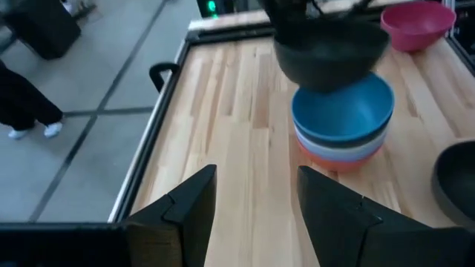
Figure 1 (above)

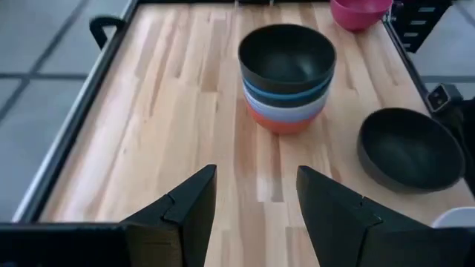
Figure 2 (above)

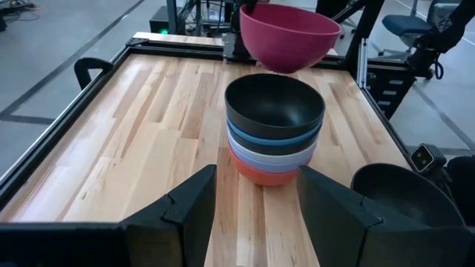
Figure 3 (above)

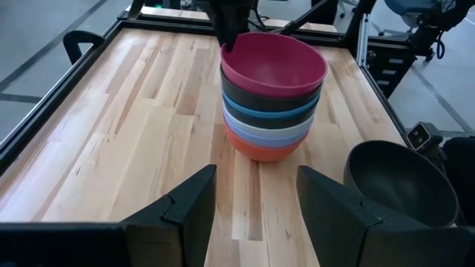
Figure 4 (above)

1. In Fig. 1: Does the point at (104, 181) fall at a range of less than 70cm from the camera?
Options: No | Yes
No
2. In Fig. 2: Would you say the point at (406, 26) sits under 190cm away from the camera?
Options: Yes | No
Yes
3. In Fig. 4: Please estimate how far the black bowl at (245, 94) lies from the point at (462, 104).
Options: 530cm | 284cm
284cm
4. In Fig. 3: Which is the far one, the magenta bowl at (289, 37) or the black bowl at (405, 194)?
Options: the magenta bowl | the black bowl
the black bowl
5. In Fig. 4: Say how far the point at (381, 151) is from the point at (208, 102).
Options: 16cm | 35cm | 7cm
35cm
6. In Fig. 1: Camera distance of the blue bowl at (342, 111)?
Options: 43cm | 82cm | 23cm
43cm
